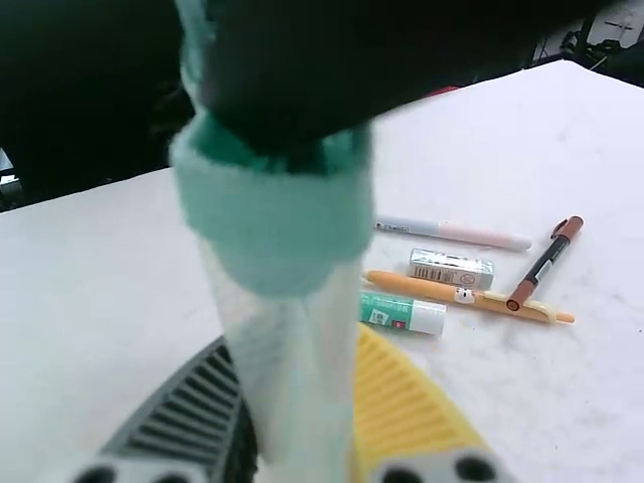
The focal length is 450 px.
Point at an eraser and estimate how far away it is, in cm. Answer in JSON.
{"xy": [452, 268], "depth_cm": 32.8}
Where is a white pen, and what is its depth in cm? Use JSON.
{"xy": [453, 234], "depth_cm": 37.0}
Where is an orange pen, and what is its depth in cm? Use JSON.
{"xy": [468, 298], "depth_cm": 31.7}
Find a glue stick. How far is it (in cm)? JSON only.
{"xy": [403, 313], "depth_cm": 29.6}
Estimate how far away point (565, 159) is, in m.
0.47
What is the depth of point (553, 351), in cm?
28.5
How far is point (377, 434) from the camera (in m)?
0.09
